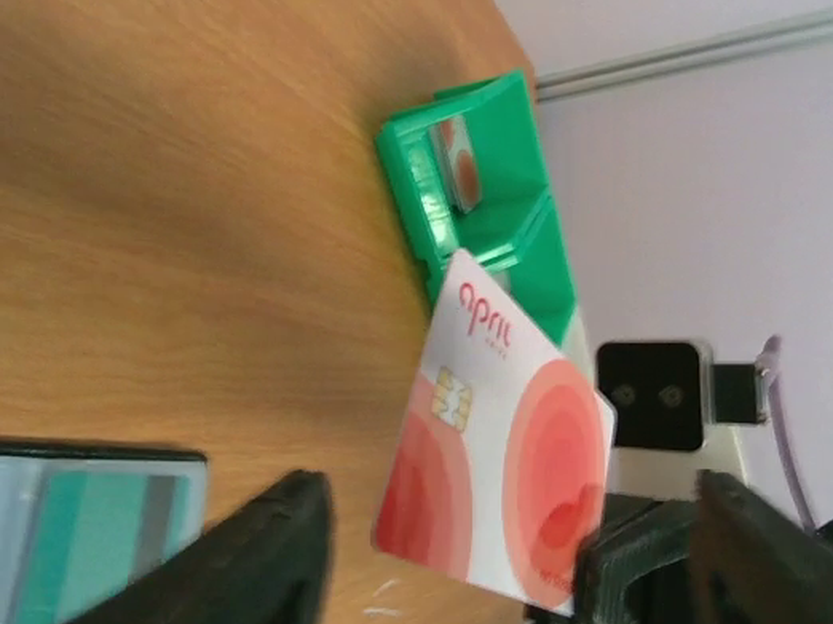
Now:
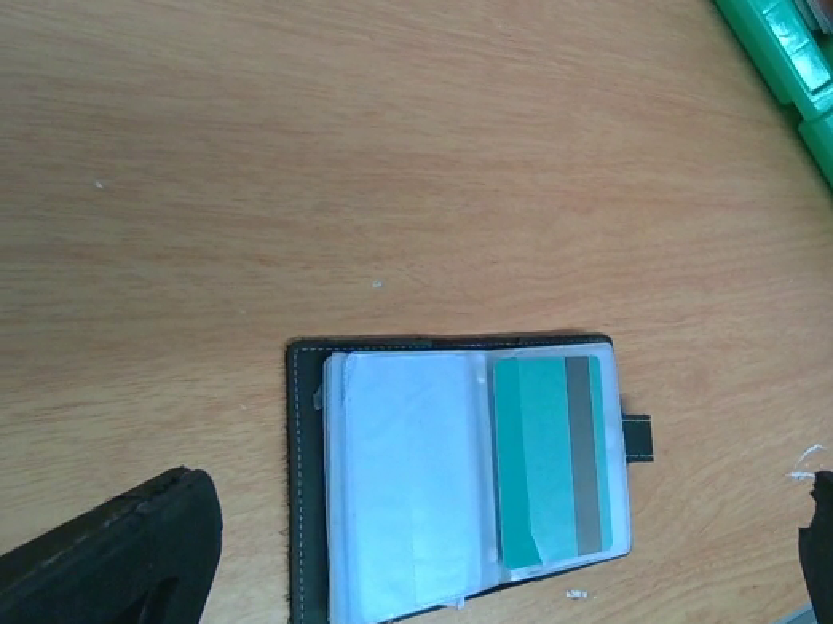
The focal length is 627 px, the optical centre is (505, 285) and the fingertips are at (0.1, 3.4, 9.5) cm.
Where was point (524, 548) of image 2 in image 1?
out of view
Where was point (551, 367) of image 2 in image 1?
[127, 487]
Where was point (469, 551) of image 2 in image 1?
out of view
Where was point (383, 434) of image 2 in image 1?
out of view
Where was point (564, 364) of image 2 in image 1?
[144, 484]
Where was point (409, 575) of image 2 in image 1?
out of view
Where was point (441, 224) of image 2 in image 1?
[27, 298]
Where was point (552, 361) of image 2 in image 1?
[131, 479]
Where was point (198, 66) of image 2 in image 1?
out of view
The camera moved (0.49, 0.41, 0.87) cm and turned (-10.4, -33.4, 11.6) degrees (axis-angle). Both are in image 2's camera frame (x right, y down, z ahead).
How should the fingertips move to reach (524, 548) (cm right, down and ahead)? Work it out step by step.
In image 1: out of view, so can't triangulate
Estimated depth ~ 25.5 cm
Right of the camera = (x - centre x) * depth / focal length = (524 - 505) * 25.5 / 627 = 0.8 cm
Down from the camera = (y - centre y) * depth / focal length = (548 - 285) * 25.5 / 627 = 10.7 cm
Offset = (right, down, depth) - fingertips = (0.8, 10.7, 25.5) - (0.1, 3.4, 9.5) = (0.7, 7.3, 16.0) cm
Would the fingertips close on that exact spot? no
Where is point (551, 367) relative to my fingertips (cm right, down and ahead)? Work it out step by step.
In image 1: (127, 487)
Lens distortion: small, but there's too little parallax to triangulate reliably
Estimated depth ~ 27.4 cm
Right of the camera = (x - centre x) * depth / focal length = (551 - 505) * 27.4 / 627 = 2.0 cm
Down from the camera = (y - centre y) * depth / focal length = (367 - 285) * 27.4 / 627 = 3.6 cm
Offset = (right, down, depth) - fingertips = (2.0, 3.6, 27.4) - (0.1, 3.4, 9.5) = (1.9, 0.2, 17.9) cm
Would the fingertips close on that exact spot? no
